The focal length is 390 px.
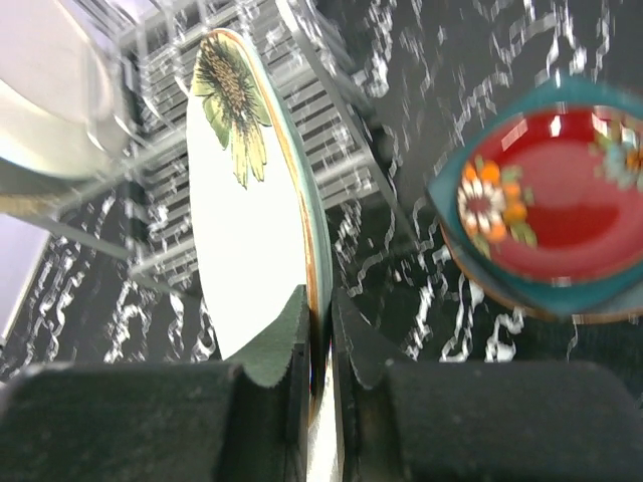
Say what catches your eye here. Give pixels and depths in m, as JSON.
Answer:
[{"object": "red patterned plate", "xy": [568, 196], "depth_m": 0.325}, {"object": "dark teal plate", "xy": [502, 292], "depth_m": 0.325}]

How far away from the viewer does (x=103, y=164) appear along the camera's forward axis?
314 mm

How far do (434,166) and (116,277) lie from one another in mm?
469

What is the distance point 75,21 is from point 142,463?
429 millimetres

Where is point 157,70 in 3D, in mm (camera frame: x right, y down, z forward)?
(-284, -294, 657)

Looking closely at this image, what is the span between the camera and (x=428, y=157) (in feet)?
1.457

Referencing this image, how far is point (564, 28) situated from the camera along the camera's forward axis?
0.430 m

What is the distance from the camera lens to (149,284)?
0.470 meters

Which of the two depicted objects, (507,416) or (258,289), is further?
(258,289)

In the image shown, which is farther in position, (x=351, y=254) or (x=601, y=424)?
(x=351, y=254)

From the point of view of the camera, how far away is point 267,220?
0.189 metres

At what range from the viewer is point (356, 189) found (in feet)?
1.528

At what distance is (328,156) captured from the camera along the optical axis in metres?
0.496

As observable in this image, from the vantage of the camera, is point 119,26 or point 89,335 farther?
point 119,26

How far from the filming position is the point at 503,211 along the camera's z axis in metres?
0.344

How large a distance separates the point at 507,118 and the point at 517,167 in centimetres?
4.7

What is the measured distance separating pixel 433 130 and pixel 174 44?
0.499 meters

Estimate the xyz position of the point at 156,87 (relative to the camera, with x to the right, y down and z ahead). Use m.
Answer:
(-0.279, -0.259, 0.643)
